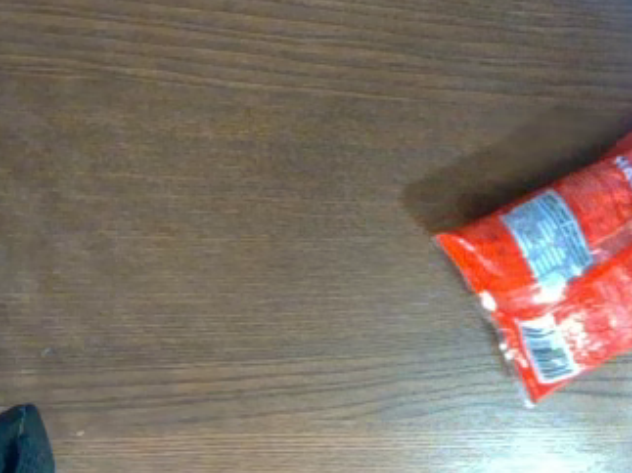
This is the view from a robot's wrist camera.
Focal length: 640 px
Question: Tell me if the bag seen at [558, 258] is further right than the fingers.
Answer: yes

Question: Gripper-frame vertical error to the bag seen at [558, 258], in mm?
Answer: down by 84 mm

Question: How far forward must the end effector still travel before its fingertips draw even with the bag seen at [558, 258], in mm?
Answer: 197 mm

